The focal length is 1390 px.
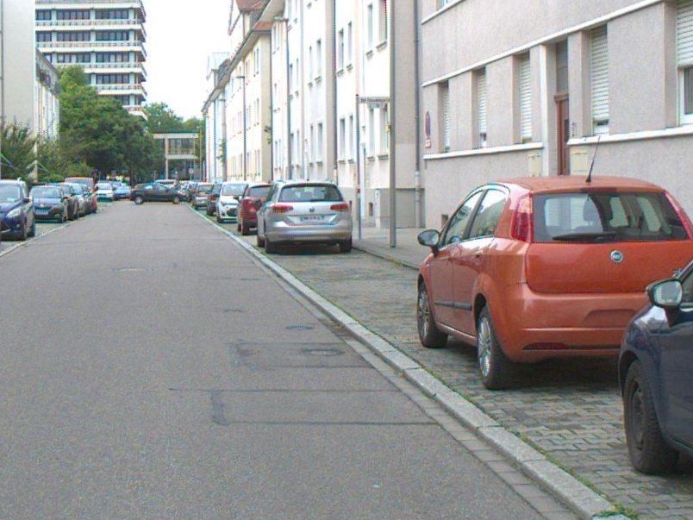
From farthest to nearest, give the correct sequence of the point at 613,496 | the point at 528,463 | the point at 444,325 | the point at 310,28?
1. the point at 310,28
2. the point at 444,325
3. the point at 528,463
4. the point at 613,496

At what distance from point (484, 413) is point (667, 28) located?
9.49 m

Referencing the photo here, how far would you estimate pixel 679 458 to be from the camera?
24.2 ft

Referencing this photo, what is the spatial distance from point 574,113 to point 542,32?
2089 millimetres

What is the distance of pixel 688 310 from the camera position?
695cm

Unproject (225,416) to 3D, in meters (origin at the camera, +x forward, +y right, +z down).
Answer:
(9.29, -0.81, 1.00)

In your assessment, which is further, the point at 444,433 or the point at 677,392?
the point at 444,433

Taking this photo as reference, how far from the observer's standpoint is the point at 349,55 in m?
48.2

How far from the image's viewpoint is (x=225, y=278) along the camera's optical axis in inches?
862

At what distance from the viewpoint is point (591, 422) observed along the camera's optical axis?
29.2ft

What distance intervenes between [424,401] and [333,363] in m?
2.11

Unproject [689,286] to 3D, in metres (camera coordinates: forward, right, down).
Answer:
(6.93, 1.63, 0.11)

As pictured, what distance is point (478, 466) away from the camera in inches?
312

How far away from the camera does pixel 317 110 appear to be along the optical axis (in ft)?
177

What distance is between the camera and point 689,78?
17.6 meters

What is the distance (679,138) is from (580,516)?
11.1 metres

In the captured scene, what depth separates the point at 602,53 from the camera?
20434 mm

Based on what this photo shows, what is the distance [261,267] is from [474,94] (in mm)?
6231

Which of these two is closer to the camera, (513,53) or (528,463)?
(528,463)

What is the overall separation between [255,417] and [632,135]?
35.4ft

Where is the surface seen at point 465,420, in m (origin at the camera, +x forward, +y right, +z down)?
(9.36, 0.77, 1.00)

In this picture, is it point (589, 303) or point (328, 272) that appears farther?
point (328, 272)

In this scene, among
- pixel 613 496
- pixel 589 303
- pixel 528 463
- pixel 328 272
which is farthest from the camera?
pixel 328 272
